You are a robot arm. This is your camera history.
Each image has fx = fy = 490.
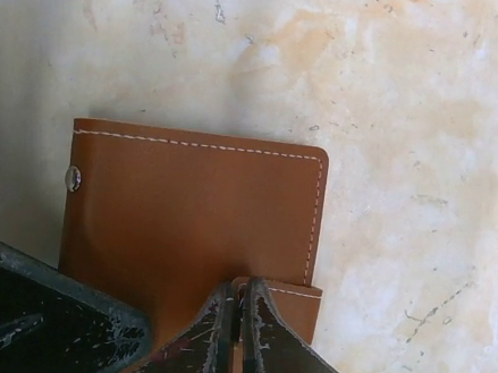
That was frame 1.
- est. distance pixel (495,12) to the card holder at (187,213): 130 millimeters
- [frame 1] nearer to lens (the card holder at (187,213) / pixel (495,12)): the card holder at (187,213)
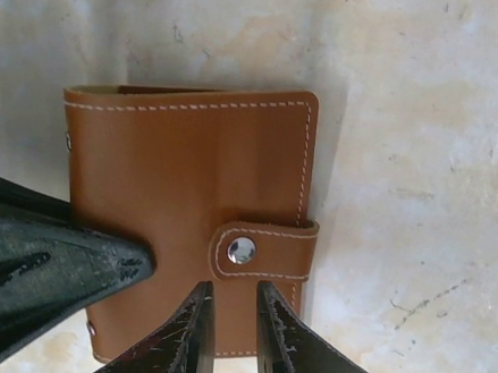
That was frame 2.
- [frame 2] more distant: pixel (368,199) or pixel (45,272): pixel (368,199)
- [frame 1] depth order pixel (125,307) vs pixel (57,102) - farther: pixel (57,102)
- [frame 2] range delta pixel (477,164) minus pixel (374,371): -31 millimeters
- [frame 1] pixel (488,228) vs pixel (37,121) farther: pixel (488,228)
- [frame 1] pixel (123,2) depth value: 147 millimeters
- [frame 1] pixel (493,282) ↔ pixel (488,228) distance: 22 millimeters
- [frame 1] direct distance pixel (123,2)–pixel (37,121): 43 millimeters
